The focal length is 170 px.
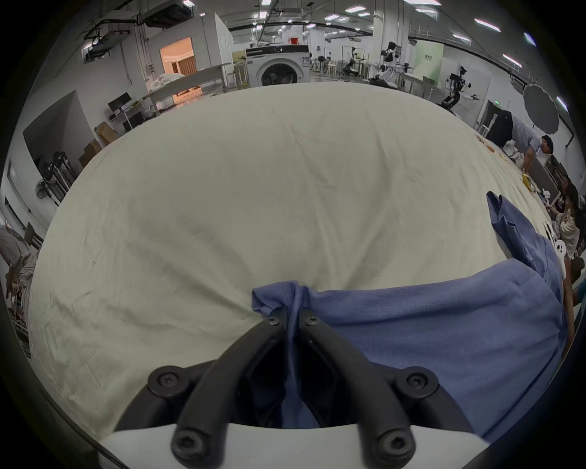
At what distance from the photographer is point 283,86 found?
479 mm
